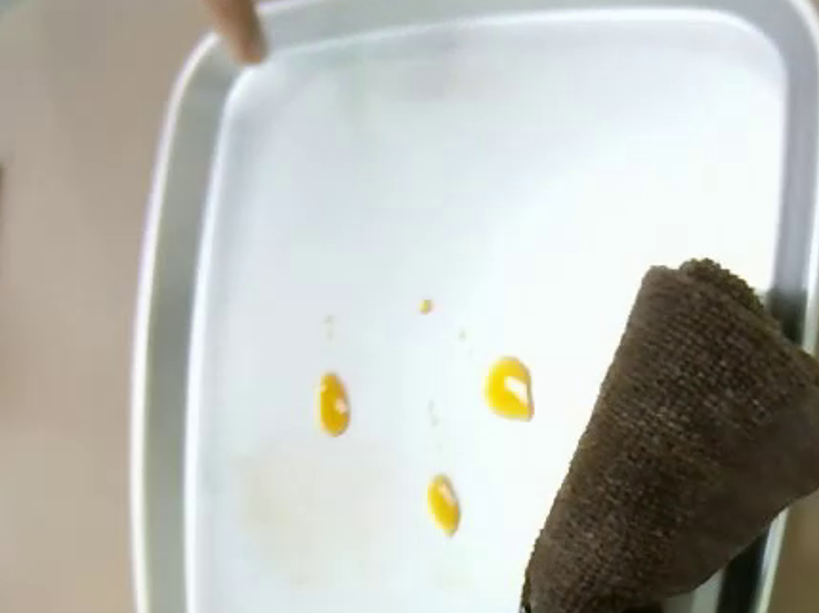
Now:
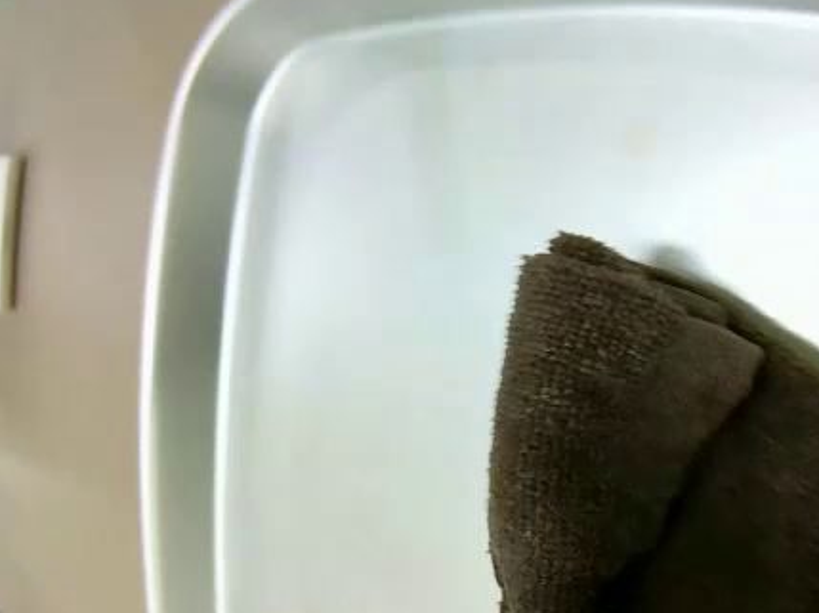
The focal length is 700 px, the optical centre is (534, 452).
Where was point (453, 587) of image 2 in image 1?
[375, 385]
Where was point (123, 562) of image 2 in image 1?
[93, 477]
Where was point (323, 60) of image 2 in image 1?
[282, 66]
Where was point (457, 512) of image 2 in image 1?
[377, 332]
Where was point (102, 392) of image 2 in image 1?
[82, 334]
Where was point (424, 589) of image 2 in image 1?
[355, 393]
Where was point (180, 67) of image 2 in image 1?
[163, 78]
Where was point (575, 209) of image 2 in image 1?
[445, 136]
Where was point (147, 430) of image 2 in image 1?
[145, 323]
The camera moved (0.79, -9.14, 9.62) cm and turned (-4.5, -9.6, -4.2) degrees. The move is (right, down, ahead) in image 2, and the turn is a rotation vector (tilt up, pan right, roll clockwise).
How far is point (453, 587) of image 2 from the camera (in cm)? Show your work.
In image 1: (375, 385)
Lens distortion: small
Corrected for the turn = (375, 385) rotated by (4.5, 9.6, 4.2) degrees = (501, 324)
Parallax in y = 324 − 587 = -263 px
Pixels from centre = 324 − 452 = -128 px
Depth = (focal length × move down − pixels from centre × move ahead) ÷ parallax = (700 × (-9.14) − (-128) × 9.62) ÷ (-263) = (-6398 − (-1231.36)) ÷ (-263) = -5166.64 ÷ (-263) = 19.6 cm
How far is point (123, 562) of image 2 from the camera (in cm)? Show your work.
In image 1: (93, 477)
Lens distortion: too large to triangulate
Depth by eye ≈ 32.2 cm
